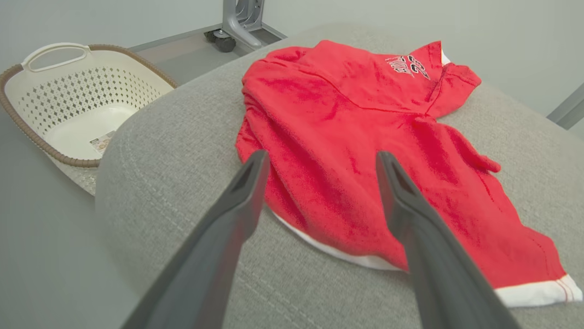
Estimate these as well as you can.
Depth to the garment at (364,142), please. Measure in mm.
238 mm
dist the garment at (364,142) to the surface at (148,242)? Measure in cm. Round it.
20 cm
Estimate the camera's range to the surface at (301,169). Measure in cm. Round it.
19 cm
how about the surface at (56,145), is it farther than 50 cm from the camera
Yes
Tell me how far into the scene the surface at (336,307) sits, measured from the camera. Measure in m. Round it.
0.18 m
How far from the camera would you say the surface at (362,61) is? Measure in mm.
303 mm
